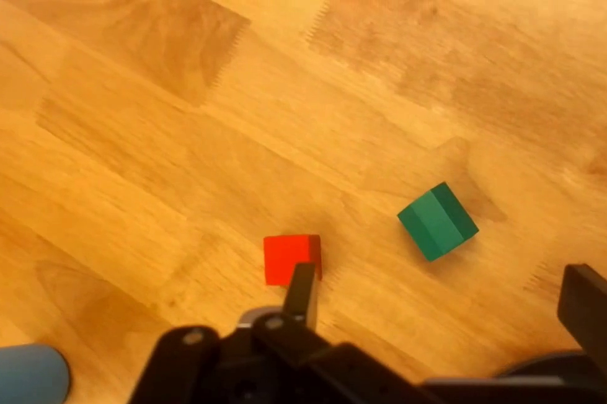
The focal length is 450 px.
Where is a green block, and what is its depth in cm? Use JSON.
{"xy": [438, 222], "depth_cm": 27.7}
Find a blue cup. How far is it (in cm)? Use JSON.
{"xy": [22, 388], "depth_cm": 32.0}
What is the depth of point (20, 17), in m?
0.382
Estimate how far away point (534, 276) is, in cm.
30.2
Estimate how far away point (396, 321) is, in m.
0.319
